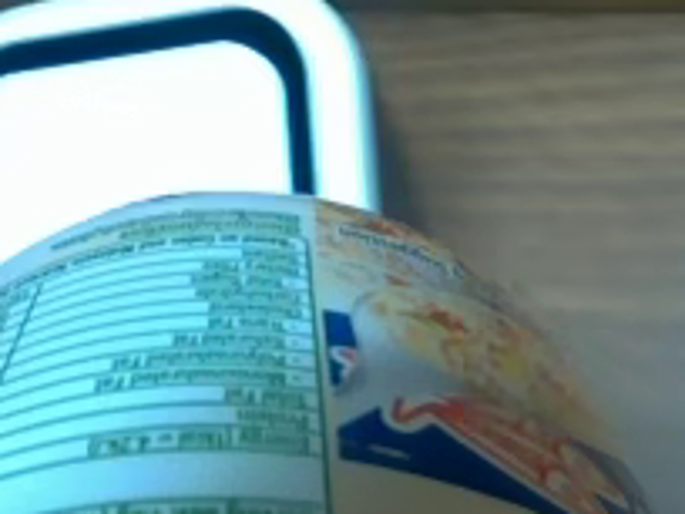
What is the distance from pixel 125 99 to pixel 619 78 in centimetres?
12.7

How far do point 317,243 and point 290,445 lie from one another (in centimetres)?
2.5

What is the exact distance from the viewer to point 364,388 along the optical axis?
0.242 ft

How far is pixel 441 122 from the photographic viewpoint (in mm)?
271

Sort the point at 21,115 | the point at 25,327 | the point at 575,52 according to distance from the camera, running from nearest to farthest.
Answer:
the point at 25,327 → the point at 21,115 → the point at 575,52

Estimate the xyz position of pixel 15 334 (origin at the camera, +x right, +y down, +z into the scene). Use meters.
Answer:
(-0.025, 0.006, 0.082)

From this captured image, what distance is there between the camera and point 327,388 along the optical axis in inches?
2.87

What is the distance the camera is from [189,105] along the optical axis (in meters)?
0.19

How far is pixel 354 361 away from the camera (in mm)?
76

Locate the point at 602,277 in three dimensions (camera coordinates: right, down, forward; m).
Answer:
(0.056, 0.004, 0.247)

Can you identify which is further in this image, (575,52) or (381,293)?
(575,52)

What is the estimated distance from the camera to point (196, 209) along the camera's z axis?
0.09 m

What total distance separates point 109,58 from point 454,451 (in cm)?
14.0

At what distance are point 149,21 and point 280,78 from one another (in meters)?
0.03

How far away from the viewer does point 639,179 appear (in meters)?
0.25

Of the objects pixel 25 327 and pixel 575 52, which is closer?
pixel 25 327

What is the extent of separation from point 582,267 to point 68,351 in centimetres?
18.6

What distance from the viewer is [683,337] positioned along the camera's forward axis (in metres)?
0.24

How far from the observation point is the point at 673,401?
234mm

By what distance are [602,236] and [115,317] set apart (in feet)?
0.61

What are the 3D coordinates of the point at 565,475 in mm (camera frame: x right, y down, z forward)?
(15, 15, 76)

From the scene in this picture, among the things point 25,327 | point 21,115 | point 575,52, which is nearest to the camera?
point 25,327
